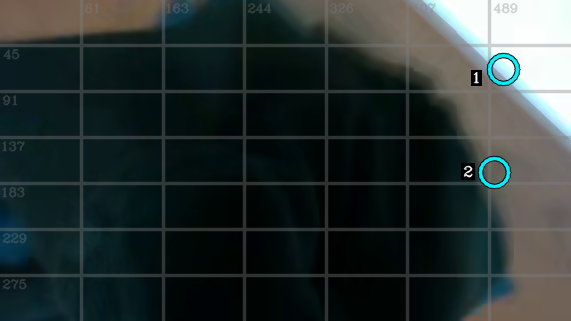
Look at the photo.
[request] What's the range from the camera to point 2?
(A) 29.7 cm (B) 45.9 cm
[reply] A
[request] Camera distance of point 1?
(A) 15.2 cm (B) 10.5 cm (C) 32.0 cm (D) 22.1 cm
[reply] C
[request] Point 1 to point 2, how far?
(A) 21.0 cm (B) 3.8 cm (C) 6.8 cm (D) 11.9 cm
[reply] D
